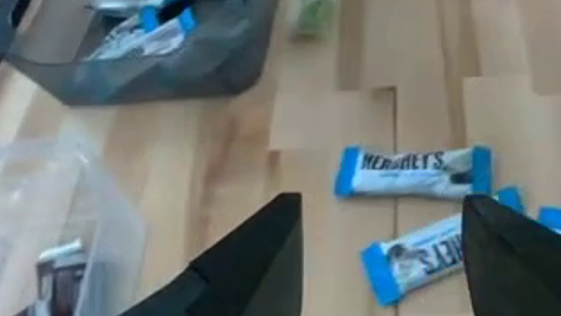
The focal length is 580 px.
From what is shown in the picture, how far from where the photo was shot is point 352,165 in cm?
35.7

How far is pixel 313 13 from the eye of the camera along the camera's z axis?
17.40 inches

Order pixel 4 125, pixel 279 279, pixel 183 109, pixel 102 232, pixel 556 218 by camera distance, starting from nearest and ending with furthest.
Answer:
pixel 279 279
pixel 556 218
pixel 102 232
pixel 183 109
pixel 4 125

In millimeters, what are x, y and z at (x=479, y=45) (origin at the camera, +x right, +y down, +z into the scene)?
(137, -77, 382)

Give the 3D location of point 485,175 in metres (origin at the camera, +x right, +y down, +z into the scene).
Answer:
(0.118, 0.010, 0.327)

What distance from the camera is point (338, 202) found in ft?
1.17

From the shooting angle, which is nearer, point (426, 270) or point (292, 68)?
point (426, 270)

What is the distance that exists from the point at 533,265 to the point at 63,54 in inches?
18.98

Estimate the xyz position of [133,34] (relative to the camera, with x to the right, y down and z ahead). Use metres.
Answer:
(-0.117, -0.099, 0.469)

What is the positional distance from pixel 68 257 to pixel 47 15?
0.708 feet

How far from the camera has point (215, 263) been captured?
77mm

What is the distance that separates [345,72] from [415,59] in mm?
50

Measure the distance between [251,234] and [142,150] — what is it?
35.7 cm

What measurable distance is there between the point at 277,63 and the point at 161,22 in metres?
0.12

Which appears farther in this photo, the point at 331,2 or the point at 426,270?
the point at 331,2

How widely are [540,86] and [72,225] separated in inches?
12.79

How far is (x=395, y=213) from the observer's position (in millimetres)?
341

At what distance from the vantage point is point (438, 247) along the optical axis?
1.021ft

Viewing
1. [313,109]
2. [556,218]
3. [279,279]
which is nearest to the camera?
[279,279]

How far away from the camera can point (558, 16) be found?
0.37m

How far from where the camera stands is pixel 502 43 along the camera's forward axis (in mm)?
377

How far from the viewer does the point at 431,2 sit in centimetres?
41.6
